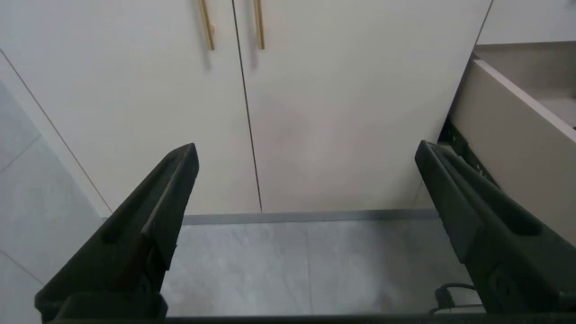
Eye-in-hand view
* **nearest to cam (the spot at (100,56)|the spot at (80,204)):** The spot at (100,56).
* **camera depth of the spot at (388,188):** 0.752 m.
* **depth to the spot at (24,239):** 0.548 m.
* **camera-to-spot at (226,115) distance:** 0.582 m.
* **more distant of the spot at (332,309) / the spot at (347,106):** The spot at (332,309).
